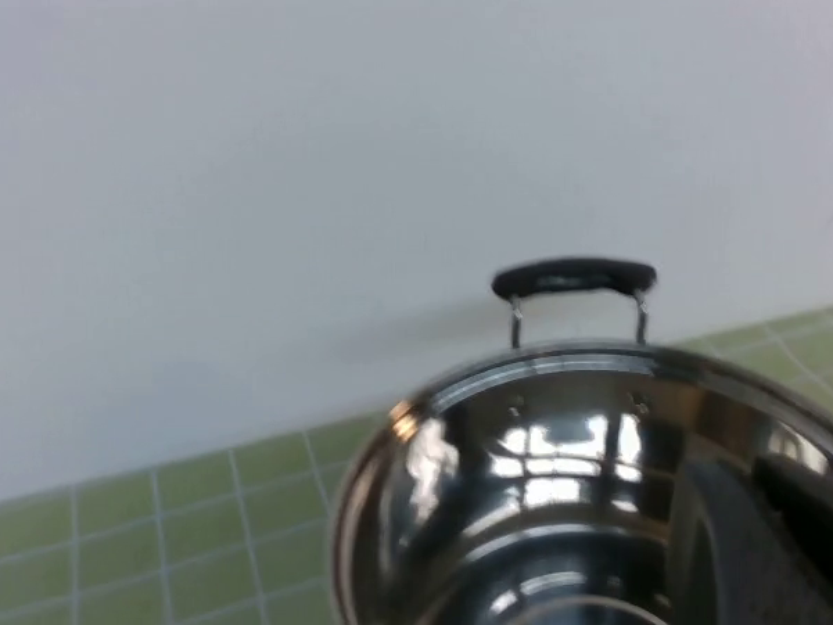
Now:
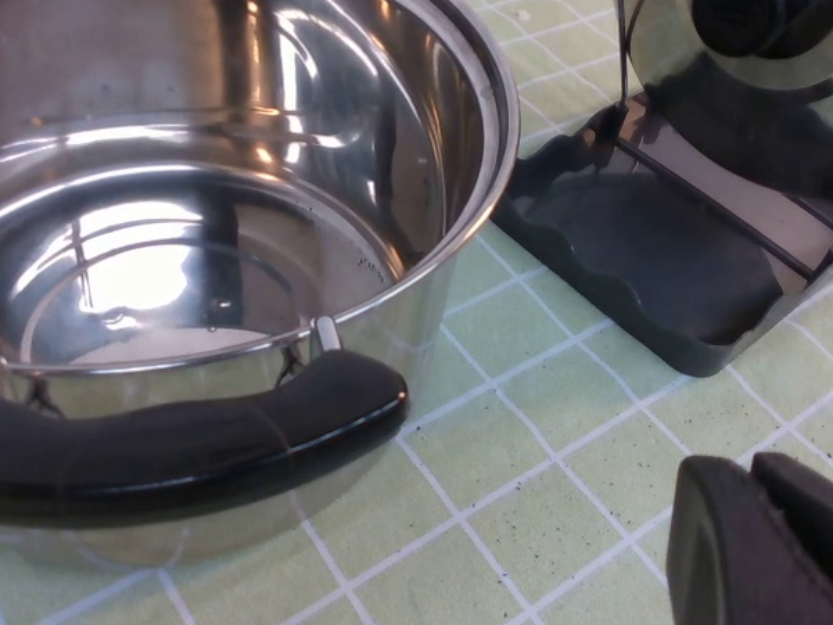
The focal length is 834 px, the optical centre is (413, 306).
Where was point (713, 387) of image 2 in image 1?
out of view
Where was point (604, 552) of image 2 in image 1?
out of view
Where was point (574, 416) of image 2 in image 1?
out of view
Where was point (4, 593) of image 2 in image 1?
out of view
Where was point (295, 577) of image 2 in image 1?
out of view
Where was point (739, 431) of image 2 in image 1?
out of view
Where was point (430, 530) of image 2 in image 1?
out of view
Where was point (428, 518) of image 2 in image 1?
out of view
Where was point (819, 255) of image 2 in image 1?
out of view
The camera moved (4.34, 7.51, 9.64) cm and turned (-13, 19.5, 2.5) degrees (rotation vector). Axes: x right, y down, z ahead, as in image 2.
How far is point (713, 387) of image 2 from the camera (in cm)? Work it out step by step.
Same point in image 1: out of view, so can't triangulate
Depth by eye ~ 36.2 cm
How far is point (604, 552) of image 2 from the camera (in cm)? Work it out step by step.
Same point in image 1: out of view, so can't triangulate
Depth by eye ~ 30.2 cm
